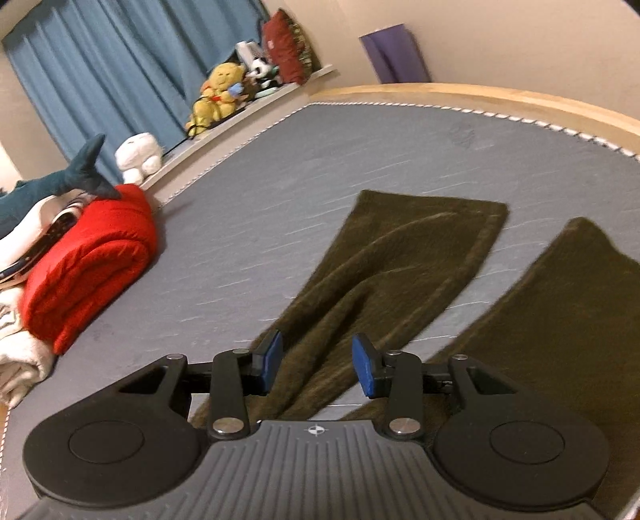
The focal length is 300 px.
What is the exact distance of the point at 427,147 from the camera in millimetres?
515

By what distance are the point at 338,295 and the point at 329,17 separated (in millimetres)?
1400

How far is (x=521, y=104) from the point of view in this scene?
1.356 feet

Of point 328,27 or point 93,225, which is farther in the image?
point 328,27

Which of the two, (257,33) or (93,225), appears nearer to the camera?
(93,225)

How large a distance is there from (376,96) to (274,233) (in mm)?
626

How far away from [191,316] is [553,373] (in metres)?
0.523

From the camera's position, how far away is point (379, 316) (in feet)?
1.033

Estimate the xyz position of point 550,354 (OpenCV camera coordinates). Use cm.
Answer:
(19.4, 7.1, 18.8)

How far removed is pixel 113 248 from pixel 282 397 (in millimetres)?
683

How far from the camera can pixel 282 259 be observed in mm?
478

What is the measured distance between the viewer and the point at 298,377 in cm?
29.1

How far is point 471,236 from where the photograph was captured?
0.325 metres

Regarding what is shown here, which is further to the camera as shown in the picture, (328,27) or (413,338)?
(328,27)

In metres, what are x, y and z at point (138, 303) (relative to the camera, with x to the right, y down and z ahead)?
(-0.451, 0.087, 0.656)

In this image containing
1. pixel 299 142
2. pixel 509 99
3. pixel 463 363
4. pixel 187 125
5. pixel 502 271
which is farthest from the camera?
pixel 187 125

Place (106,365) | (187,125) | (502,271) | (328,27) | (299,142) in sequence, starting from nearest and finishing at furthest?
1. (502,271)
2. (106,365)
3. (299,142)
4. (328,27)
5. (187,125)

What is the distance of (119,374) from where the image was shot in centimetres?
48.2

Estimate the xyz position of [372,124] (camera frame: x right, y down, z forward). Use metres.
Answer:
(0.145, -0.386, 0.728)

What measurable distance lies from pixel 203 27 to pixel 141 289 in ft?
5.663

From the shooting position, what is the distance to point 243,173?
92.7cm

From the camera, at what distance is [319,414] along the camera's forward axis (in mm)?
269

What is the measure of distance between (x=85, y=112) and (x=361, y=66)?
1660 millimetres
